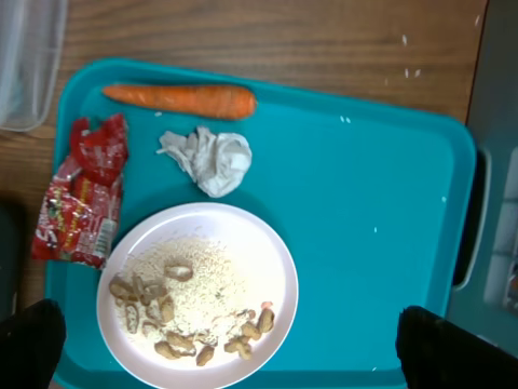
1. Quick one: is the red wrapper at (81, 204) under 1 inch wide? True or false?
False
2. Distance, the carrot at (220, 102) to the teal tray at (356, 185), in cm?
About 16.7 centimetres
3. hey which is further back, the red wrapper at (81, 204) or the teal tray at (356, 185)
The teal tray
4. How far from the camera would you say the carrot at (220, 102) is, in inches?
About 11.6 inches
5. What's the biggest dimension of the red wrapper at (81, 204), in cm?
About 11.6 centimetres
